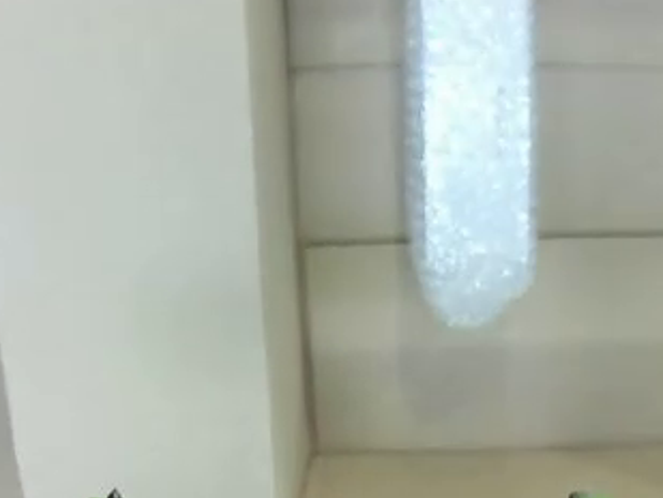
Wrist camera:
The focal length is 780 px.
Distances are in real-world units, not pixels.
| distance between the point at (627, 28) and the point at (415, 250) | 17.6 cm. |
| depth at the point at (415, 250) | 35.3 cm. |
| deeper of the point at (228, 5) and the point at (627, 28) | The point at (627, 28). |
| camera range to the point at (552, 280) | 41.6 cm. |
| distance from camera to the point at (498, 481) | 39.6 cm. |
